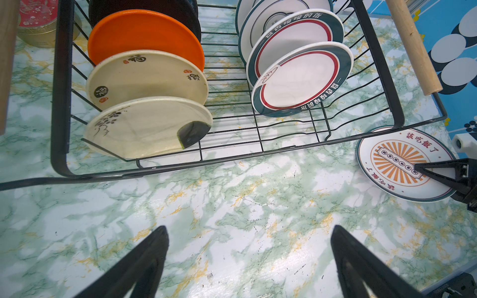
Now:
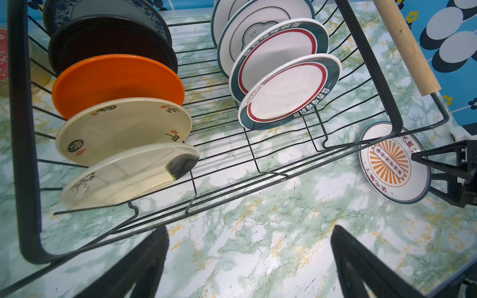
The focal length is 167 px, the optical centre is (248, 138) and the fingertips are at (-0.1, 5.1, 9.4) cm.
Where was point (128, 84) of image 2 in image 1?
[155, 44]
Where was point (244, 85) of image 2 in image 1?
[259, 69]
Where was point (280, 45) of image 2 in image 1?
[298, 35]
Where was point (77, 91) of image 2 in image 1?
[110, 42]
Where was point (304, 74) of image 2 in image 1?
[318, 64]
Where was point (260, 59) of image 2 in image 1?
[278, 46]
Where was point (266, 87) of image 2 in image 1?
[282, 70]
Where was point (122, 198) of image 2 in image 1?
[132, 154]
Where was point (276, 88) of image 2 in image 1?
[290, 74]
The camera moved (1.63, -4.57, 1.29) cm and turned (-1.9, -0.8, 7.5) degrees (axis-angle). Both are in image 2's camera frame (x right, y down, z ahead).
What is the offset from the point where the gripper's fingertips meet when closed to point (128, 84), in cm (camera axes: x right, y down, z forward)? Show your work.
Match in image 1: (155, 44)
Lens distortion: small, but non-square pixels can throw off triangulation
Depth by eye ≈ 22.7 cm
Right of the camera ≈ -16.5 cm
Down from the camera ≈ -6.9 cm
Offset = (right, down, depth) − fingertips = (-16.5, -6.9, 22.7) − (-0.1, 5.1, 9.4) = (-16.4, -12.0, 13.3) cm
Would closing now pinch that exact spot? no
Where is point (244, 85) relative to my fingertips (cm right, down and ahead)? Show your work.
Match in image 1: (259, 69)
Lens distortion: small, but non-square pixels can throw off triangulation
Depth by eye ≈ 30.7 cm
Right of the camera ≈ -0.8 cm
Down from the camera ≈ -9.2 cm
Offset = (right, down, depth) − fingertips = (-0.8, -9.2, 30.7) − (-0.1, 5.1, 9.4) = (-0.7, -14.3, 21.3) cm
Would closing now pinch that exact spot? no
